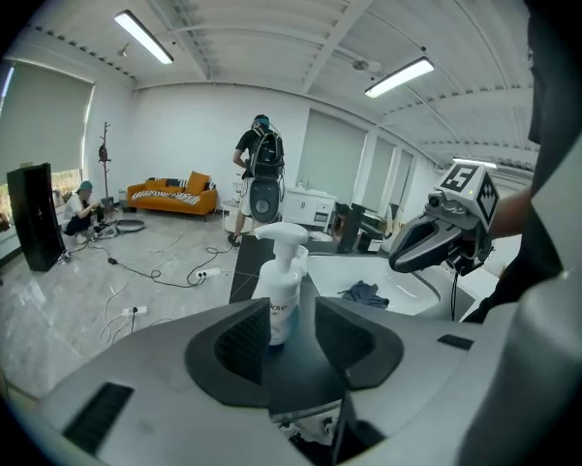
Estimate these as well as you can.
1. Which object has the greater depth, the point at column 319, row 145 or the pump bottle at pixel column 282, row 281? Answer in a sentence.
Of the pair the point at column 319, row 145 and the pump bottle at pixel column 282, row 281, the one farther out is the point at column 319, row 145.
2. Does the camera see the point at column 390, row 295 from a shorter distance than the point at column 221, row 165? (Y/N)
Y
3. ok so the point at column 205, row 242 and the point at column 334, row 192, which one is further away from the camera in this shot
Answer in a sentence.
Seen from the camera, of the point at column 205, row 242 and the point at column 334, row 192 the further one is the point at column 334, row 192.
